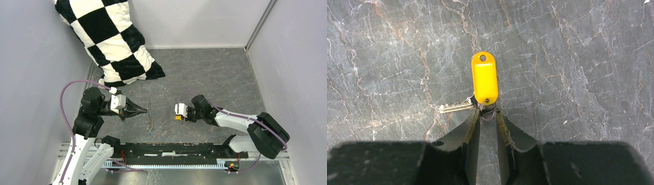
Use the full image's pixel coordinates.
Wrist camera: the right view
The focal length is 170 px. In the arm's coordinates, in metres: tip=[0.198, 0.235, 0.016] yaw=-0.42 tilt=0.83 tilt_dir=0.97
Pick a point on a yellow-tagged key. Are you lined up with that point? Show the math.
Yellow-tagged key: at (484, 77)
Where the gripper would land if it went straight down: (486, 109)
Error right in the image ≈ -0.004 m
Error up in the image ≈ 0.030 m
Image right, in the arm's axes = (cos(yaw), sin(yaw)) = (cos(-0.42), sin(-0.42)) = (0.913, -0.408)
Image up, in the arm's axes = (-sin(yaw), cos(yaw)) = (0.408, 0.913)
Move = error right × image right + error up × image up = -0.004 × (0.913, -0.408) + 0.030 × (0.408, 0.913) = (0.009, 0.029) m
Target = tip + move = (0.198, 0.235) + (0.009, 0.029) = (0.207, 0.264) m
Distance to move = √(0.009² + 0.029²) = 0.030 m
Lined up (within 0.02 m)? 0.030 ≥ 0.02, so no
